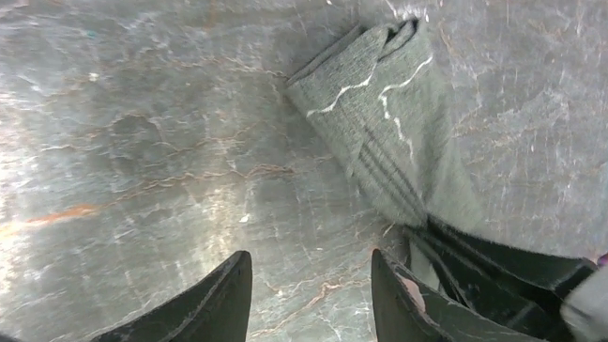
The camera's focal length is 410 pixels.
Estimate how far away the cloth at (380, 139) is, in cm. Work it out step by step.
Physical size ≈ 12.7 cm
Opposite edges: (350, 31), (405, 225)
Size in the image = √((405 - 350)² + (225 - 31)²) = 202 px
Distance = focal length · physical size / size in the image = 410 · 12.7 / 202 = 25.8 cm
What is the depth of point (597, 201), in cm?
43.5
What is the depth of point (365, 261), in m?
0.30
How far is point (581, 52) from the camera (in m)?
0.36
